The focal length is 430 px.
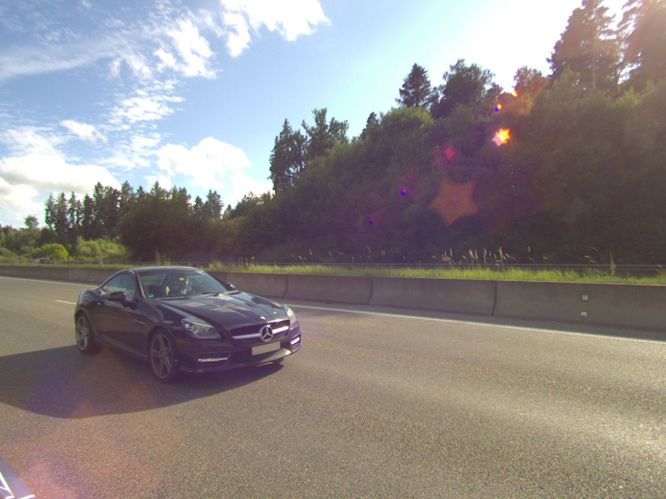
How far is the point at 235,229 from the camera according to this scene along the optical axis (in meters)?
58.4

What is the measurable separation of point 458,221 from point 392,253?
6.01 metres

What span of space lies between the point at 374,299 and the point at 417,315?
1.96 m

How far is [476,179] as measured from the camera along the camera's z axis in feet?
99.9

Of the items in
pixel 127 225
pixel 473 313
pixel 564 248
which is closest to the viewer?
pixel 473 313

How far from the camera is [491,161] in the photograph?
1221 inches

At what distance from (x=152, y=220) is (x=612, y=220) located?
57739 millimetres

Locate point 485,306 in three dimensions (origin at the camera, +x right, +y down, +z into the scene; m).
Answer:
(3.50, 1.28, 9.88)

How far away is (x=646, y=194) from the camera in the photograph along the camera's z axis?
83.2 feet

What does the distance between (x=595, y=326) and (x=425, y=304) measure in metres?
3.80

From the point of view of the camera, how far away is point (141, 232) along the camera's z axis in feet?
218

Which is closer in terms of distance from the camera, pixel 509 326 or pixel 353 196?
pixel 509 326

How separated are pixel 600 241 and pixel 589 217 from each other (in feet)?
5.57

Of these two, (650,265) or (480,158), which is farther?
(480,158)

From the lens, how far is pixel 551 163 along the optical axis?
1106 inches

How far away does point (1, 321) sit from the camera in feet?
33.8

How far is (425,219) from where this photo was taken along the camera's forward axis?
3846cm

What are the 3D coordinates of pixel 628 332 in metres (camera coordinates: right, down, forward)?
(5.23, 1.43, 7.61)

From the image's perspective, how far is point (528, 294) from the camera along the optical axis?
9.40 metres

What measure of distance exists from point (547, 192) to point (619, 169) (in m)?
4.52

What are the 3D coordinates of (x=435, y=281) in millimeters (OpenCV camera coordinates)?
(2599, 797, 10829)

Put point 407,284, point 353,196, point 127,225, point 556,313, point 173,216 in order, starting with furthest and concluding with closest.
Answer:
point 127,225
point 173,216
point 353,196
point 407,284
point 556,313

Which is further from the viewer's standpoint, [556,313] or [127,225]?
[127,225]
